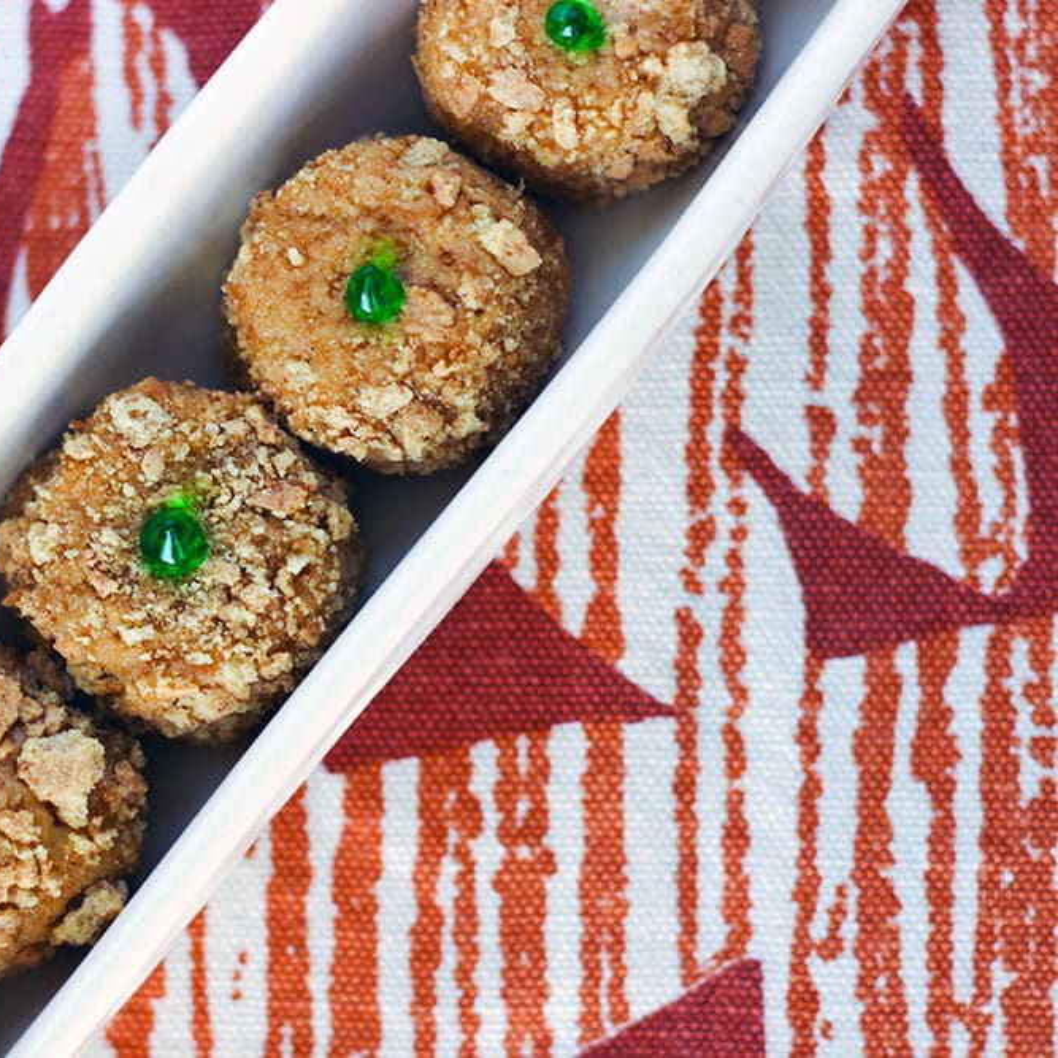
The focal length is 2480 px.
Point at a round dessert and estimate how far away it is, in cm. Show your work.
Pixel: (180, 557)
Edges: (59, 449), (303, 668)
Apparent size = √((303 - 59)² + (668 - 449)²) = 328 px
Real size ≈ 3.6 cm
Depth = focal length · real size / apparent size = 2480 · 3.6 / 328 = 27.2 cm
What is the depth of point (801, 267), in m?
0.316
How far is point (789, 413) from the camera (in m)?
0.315
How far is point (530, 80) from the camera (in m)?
0.275
